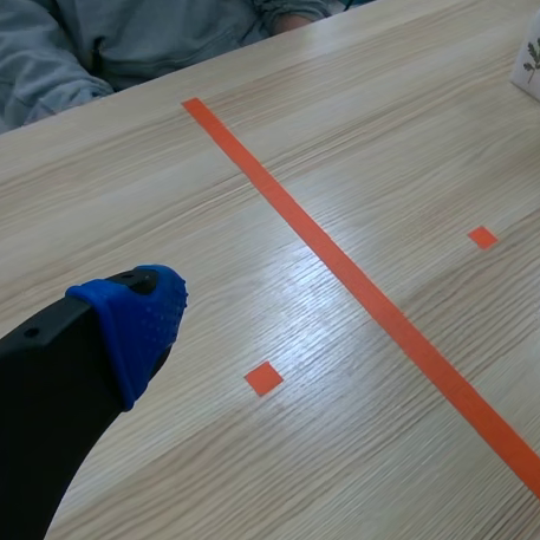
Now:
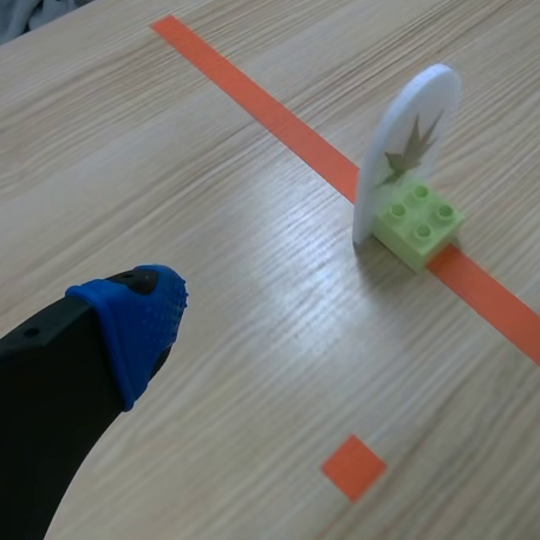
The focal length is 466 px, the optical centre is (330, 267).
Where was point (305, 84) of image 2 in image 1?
[279, 152]
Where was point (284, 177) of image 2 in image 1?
[254, 210]
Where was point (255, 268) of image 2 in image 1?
[226, 262]
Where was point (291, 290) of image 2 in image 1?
[246, 277]
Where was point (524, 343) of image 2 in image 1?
[384, 320]
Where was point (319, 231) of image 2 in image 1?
[271, 244]
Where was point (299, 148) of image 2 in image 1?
[267, 192]
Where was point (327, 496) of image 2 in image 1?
[247, 392]
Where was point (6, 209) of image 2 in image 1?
[71, 212]
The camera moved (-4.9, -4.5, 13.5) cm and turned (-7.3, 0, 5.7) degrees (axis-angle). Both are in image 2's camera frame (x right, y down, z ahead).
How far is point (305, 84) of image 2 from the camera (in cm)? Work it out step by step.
Match in image 1: (279, 152)
Lens distortion: small
Corrected for the turn = (279, 152) rotated by (7.3, 0, -5.7) degrees = (262, 93)
Disparity in x = 262 - 305 = -43 px
Pixels from centre = 262 - 330 = -68 px
Depth = (focal length × move right - pixels from centre × move ahead) / disparity = (466 × (-4.9) - (-68) × 13.5) / (-43) = (-2283.4 - (-918)) / (-43) = -1365.4 / (-43) = 31.8 cm
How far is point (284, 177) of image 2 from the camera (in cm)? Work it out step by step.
Match in image 1: (254, 210)
Lens distortion: small
Corrected for the turn = (254, 210) rotated by (7.3, 0, -5.7) degrees = (244, 157)
Disparity in x = 244 - 284 = -40 px
Pixels from centre = 244 - 330 = -86 px
Depth = (focal length × move right - pixels from centre × move ahead) / disparity = (466 × (-4.9) - (-86) × 13.5) / (-40) = (-2283.4 - (-1161)) / (-40) = -1122.4 / (-40) = 28.1 cm
